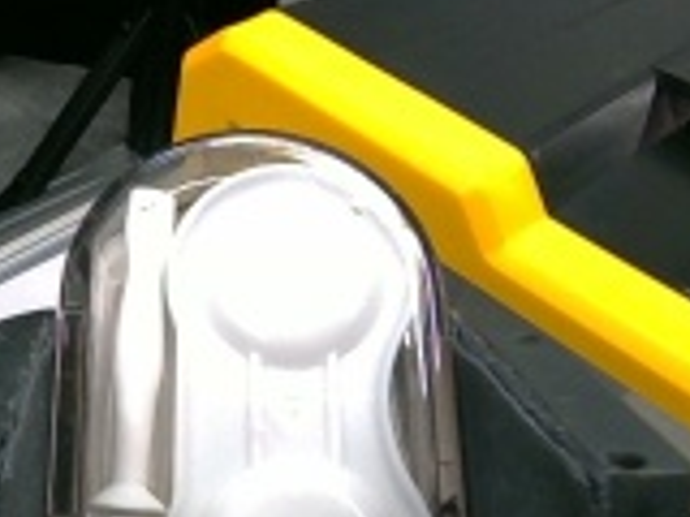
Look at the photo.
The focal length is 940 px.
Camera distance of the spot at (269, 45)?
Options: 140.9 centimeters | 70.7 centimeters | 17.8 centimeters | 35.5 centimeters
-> 17.8 centimeters
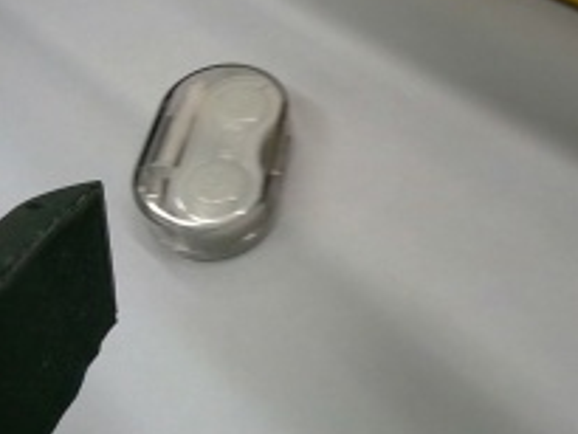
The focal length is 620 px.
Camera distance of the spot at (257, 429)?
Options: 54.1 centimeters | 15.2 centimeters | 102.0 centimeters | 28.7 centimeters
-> 15.2 centimeters
